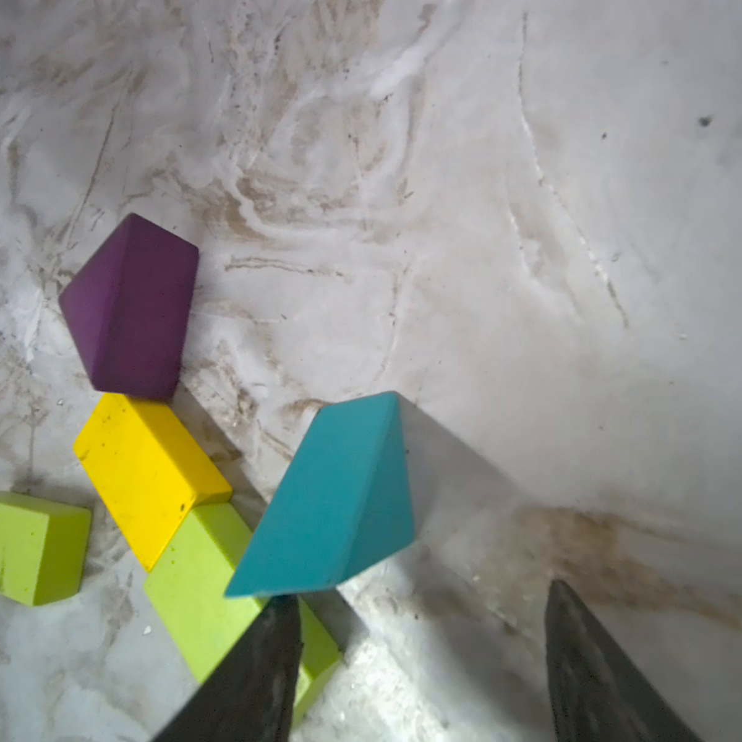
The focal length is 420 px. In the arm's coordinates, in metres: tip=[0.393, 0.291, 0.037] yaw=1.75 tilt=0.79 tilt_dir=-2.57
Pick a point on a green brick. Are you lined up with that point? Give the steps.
Green brick: pixel (17, 552)
Where the gripper would land if lowered straight down: (447, 590)
Error right in the image ≈ -0.162 m
Error up in the image ≈ 0.002 m
Image right, in the arm's axes = (cos(yaw), sin(yaw)) = (cos(1.75), sin(1.75)) = (-0.178, 0.984)
Image up, in the arm's axes = (-sin(yaw), cos(yaw)) = (-0.984, -0.178)
Move = error right * image right + error up * image up = -0.162 * (-0.178, 0.984) + 0.002 * (-0.984, -0.178) = (0.027, -0.160) m
Goal = tip + move = (0.393, 0.291) + (0.027, -0.160) = (0.420, 0.131) m
Distance to move = sqrt(0.027^2 + (-0.160)^2) = 0.162 m
Lined up (within 0.02 m)? 0.162 >= 0.02, so no
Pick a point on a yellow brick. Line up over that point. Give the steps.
Yellow brick: pixel (153, 475)
Where the gripper would land if lowered straight down: (447, 590)
Error right in the image ≈ -0.095 m
Error up in the image ≈ 0.027 m
Image right, in the arm's axes = (cos(yaw), sin(yaw)) = (cos(1.75), sin(1.75)) = (-0.178, 0.984)
Image up, in the arm's axes = (-sin(yaw), cos(yaw)) = (-0.984, -0.178)
Move = error right * image right + error up * image up = -0.095 * (-0.178, 0.984) + 0.027 * (-0.984, -0.178) = (-0.010, -0.098) m
Goal = tip + move = (0.393, 0.291) + (-0.010, -0.098) = (0.383, 0.193) m
Distance to move = sqrt((-0.010)^2 + (-0.098)^2) = 0.099 m
Already lined up (within 0.02 m)? 0.099 >= 0.02, so no
